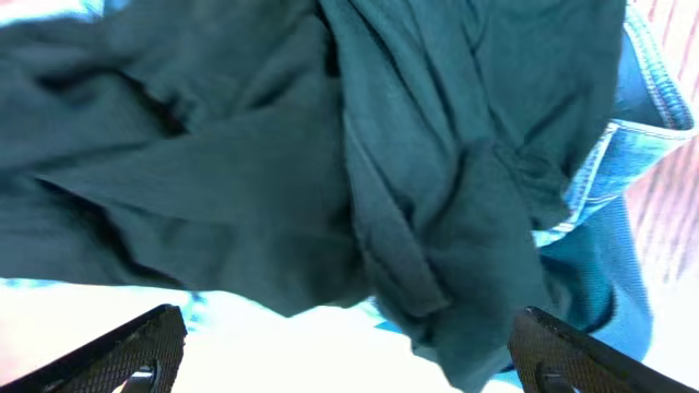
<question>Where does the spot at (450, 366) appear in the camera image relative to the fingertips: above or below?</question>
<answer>below</answer>
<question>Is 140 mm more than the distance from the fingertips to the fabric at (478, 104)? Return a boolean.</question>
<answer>true</answer>
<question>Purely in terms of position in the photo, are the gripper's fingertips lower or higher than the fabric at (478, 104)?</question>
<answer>lower</answer>
